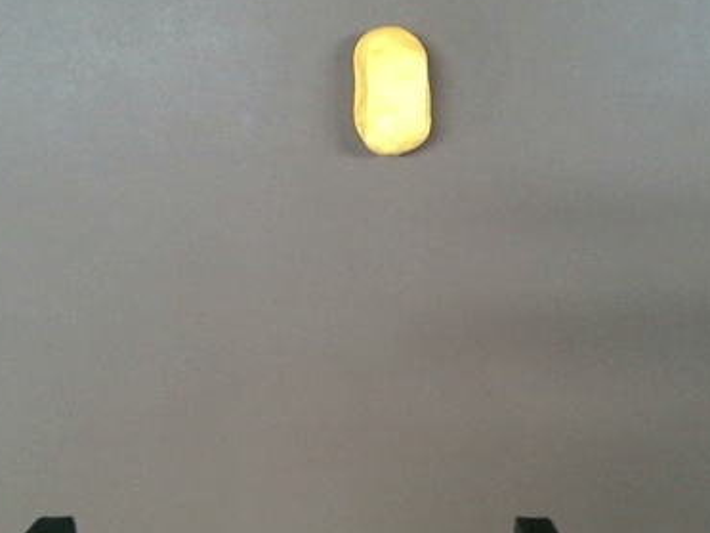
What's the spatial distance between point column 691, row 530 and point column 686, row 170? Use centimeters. about 31.7 cm
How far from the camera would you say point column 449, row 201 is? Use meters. about 0.599 m
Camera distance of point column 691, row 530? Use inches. about 25.6 in
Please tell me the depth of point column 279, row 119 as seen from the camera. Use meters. about 0.589 m
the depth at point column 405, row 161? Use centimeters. about 59.4 cm
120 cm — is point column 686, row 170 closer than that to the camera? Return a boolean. true
